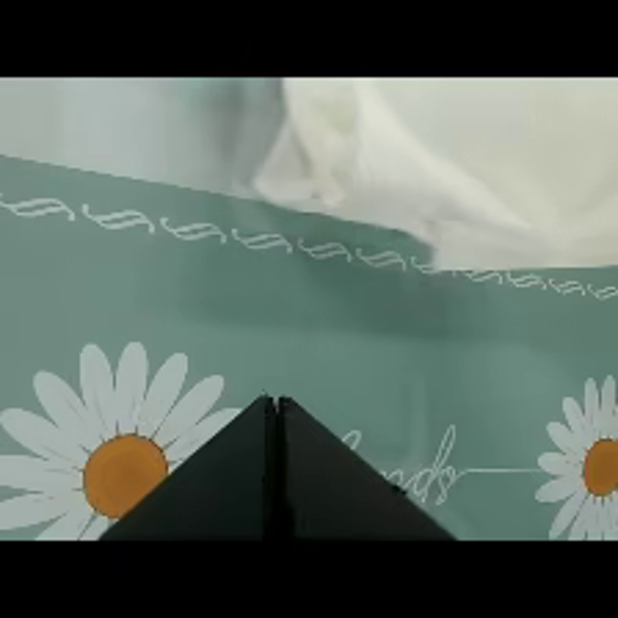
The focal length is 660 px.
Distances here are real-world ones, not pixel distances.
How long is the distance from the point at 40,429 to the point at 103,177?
111 mm

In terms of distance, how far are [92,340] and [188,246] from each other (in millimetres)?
61

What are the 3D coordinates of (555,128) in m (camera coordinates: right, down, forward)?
(0.163, -0.117, 0.404)

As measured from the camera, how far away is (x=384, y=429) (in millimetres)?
357

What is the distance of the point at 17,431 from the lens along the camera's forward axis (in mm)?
275

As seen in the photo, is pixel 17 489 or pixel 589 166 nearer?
pixel 17 489

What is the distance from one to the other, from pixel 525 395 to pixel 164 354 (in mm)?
226

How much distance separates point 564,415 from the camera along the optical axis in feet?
1.37

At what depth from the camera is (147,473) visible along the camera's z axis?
0.30m

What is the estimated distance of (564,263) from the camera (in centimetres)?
41.4

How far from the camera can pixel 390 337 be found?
14.09 inches

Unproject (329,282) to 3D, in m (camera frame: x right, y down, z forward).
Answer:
(0.021, -0.019, 0.340)

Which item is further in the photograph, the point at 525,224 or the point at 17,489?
the point at 525,224

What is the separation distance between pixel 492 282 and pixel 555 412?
0.314 feet

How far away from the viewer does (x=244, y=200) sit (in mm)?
318

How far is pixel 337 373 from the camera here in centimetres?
34.3

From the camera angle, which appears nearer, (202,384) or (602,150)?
(202,384)

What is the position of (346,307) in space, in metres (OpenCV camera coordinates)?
(0.030, -0.006, 0.345)

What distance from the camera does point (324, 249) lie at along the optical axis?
338mm

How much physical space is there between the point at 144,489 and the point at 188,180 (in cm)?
14.2

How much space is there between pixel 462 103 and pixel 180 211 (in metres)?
0.18
